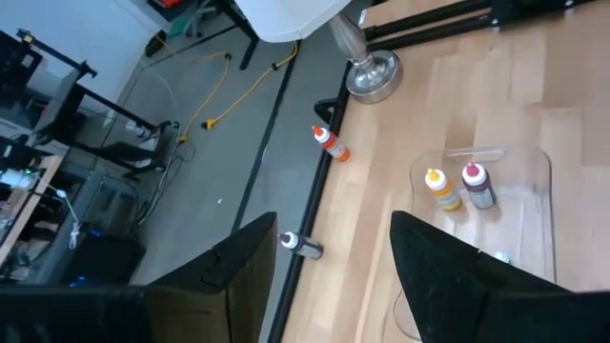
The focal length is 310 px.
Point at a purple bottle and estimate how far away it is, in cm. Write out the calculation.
Location: (475, 175)
Endpoints: (468, 190), (489, 180)
Span in pixels = sqrt((489 - 468)^2 + (190 - 180)^2) = 23 px
Physical span: about 3.0 cm
Depth = focal length * physical span / span in pixels = 310 * 3.0 / 23 = 40.4 cm
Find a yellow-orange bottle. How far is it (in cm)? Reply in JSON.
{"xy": [441, 186], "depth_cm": 43.8}
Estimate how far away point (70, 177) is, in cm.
279.3
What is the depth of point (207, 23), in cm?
436.2
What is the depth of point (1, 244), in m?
2.18
